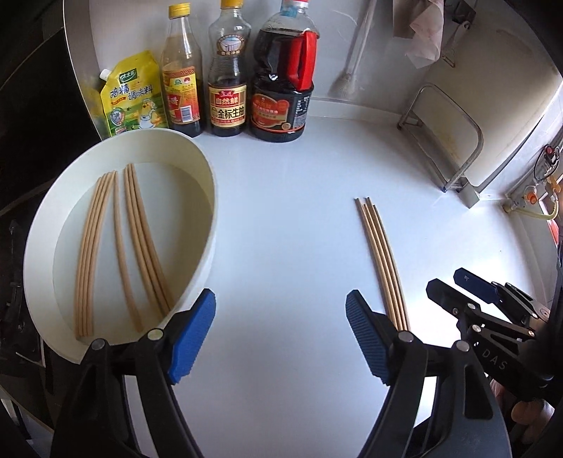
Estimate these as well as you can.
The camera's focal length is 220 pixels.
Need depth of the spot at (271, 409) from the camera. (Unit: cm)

Seen from the camera, the spot at (271, 409) lies at a depth of 16.9 centimeters.

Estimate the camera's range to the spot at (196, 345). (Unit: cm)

The spot at (196, 345) is at a depth of 8.4 centimeters.

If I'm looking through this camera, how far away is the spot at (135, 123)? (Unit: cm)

The estimated depth of the spot at (135, 123) from the camera is 28.8 centimeters.

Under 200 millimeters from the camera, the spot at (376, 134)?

no

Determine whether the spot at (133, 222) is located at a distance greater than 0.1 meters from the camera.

yes

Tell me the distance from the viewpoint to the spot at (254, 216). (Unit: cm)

The camera sees the spot at (254, 216) at a depth of 27.4 centimeters.

